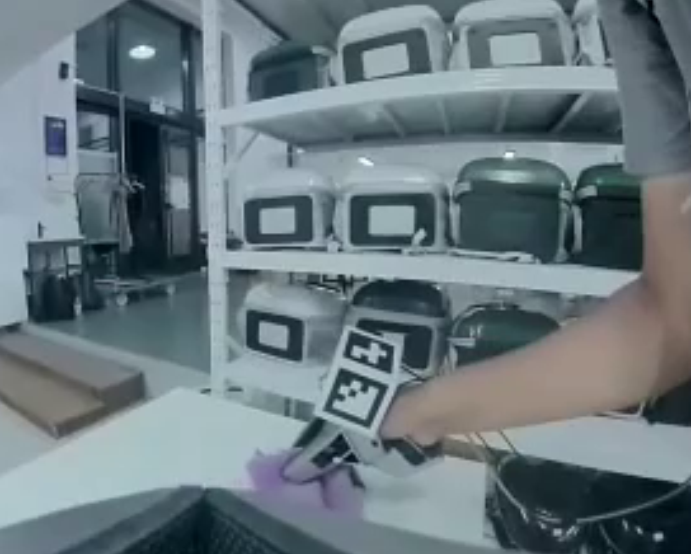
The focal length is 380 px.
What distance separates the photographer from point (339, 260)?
1001 millimetres

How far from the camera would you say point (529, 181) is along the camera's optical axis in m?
0.941

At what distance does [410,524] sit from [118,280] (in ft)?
14.405

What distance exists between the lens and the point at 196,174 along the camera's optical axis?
5941 mm

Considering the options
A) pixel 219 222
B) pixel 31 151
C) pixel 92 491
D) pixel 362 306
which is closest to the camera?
pixel 92 491

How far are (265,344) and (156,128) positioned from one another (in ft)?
17.202

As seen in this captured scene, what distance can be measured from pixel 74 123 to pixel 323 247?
408.3 centimetres

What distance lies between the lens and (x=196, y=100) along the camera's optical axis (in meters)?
5.852

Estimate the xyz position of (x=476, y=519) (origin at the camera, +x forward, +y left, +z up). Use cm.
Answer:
(45.4, -18.4, -29.7)

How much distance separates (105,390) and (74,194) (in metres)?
2.891

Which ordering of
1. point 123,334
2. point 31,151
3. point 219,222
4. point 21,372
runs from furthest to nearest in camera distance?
1. point 31,151
2. point 123,334
3. point 21,372
4. point 219,222

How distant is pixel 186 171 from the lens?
5.712m

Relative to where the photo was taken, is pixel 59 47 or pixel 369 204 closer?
pixel 369 204

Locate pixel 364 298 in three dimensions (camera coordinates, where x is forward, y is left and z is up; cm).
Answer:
(123.7, -6.1, -6.7)

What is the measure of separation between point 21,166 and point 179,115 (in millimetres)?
3098

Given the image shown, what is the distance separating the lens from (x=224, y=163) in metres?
1.072

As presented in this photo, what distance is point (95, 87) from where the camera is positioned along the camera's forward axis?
12.972ft

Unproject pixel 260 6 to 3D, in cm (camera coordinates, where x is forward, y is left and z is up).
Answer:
(114.4, 22.0, 91.7)

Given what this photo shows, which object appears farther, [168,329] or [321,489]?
[168,329]

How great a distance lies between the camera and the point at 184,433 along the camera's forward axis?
56.4 cm

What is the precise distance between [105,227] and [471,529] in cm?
493.6

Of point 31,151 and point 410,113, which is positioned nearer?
point 410,113

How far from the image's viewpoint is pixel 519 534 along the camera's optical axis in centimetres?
100.0
